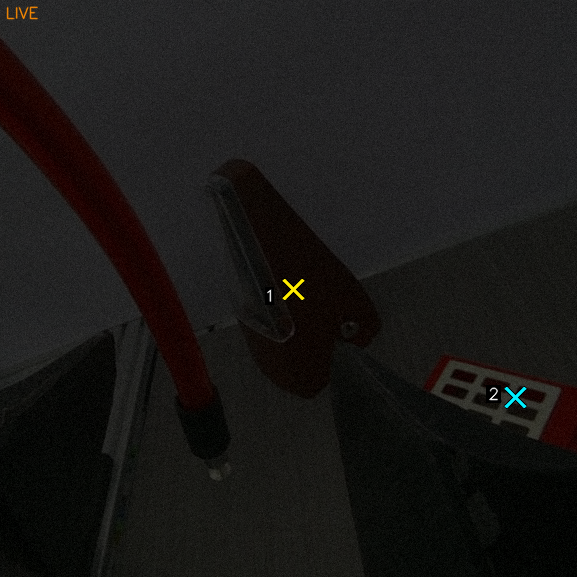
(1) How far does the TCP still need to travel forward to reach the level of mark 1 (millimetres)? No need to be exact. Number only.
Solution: 184
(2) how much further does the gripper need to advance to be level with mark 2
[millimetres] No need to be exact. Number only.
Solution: 78
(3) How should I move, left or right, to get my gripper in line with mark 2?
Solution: right
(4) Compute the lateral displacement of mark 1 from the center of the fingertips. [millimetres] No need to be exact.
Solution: 55 right
